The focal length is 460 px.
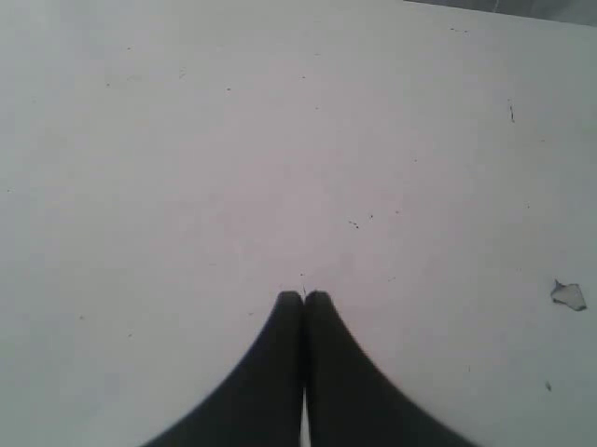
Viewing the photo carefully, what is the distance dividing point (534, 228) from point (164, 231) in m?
0.255

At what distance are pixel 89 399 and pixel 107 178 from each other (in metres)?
0.169

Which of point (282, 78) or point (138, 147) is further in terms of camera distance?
point (282, 78)

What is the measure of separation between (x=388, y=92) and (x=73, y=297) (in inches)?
13.12

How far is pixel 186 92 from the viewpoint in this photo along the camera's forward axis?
0.439 metres

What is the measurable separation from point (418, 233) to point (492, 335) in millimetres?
82

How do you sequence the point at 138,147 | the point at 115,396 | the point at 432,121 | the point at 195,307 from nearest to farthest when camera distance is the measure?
the point at 115,396, the point at 195,307, the point at 138,147, the point at 432,121

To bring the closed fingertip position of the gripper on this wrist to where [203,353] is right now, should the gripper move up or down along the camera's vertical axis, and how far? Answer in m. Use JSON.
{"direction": "down", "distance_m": 0.048}

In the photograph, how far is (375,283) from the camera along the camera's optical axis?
0.282 metres

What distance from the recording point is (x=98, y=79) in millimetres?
450

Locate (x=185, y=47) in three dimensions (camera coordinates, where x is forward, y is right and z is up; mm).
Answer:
(511, -124, 173)

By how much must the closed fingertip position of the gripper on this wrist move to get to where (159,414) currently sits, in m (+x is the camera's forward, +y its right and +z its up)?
(0.101, -0.067, -0.069)

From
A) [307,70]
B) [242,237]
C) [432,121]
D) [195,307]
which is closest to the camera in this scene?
[195,307]

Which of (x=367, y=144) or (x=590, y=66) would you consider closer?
(x=367, y=144)

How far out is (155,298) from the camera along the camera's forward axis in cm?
26.8

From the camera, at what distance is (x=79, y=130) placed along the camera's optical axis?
1.268 ft

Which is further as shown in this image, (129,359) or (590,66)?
(590,66)

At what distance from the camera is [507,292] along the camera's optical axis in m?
0.282

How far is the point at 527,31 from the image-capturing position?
583mm

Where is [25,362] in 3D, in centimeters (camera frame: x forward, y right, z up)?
(23.8, -13.9, -8.2)

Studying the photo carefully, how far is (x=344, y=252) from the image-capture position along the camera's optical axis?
11.78 inches

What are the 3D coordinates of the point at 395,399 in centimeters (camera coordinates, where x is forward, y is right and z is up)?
(7.1, 1.5, -3.0)

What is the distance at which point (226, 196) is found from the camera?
0.335 metres

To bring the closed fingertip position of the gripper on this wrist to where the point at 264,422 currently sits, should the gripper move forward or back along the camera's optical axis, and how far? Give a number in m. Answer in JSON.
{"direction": "back", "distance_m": 0.055}

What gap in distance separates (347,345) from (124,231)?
25.0 cm

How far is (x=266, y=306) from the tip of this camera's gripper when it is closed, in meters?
0.151

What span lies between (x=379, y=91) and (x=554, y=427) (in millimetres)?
322
